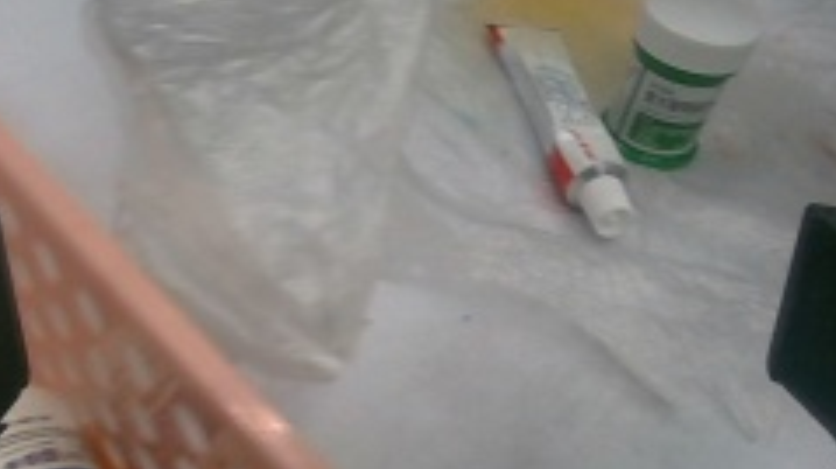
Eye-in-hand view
Q: Going by the picture, should the white-capped jar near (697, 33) be shifted left or right to make it less off-centre?
A: Left.
Q: To look directly at the white-capped jar, should a person facing the camera head-on turn left or right?
A: Left.
